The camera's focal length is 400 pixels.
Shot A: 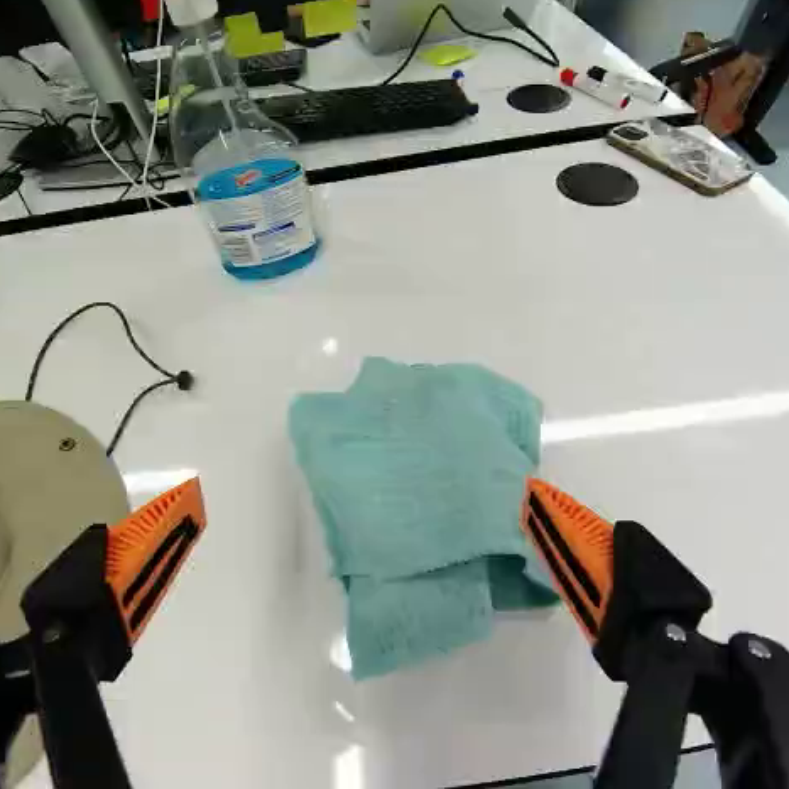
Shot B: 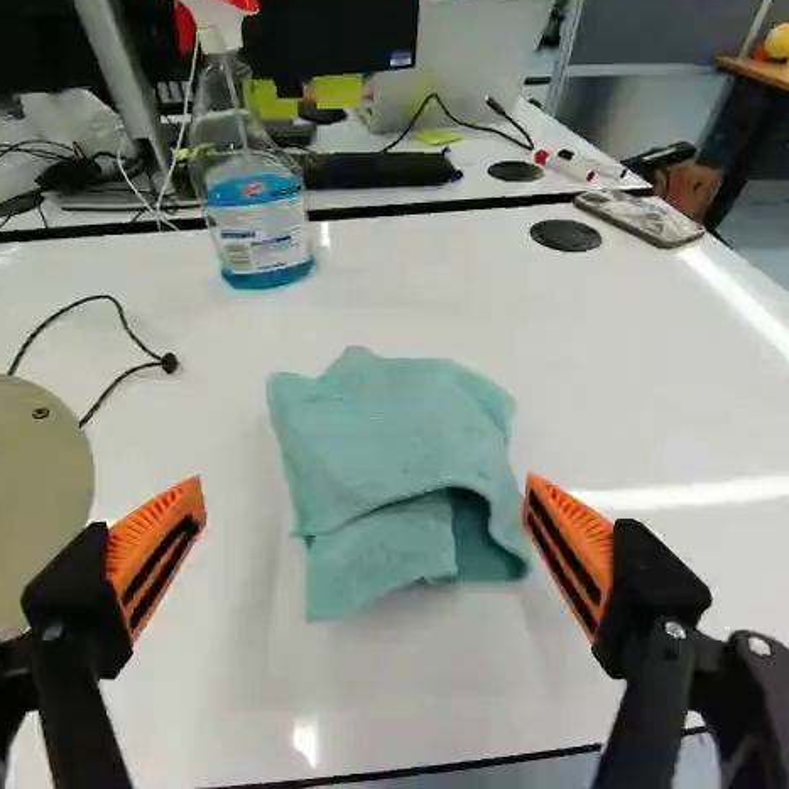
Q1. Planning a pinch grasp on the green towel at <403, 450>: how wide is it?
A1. Probably around 129 mm.

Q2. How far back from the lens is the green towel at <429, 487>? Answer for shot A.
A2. The camera is 227 mm from the green towel at <429, 487>.

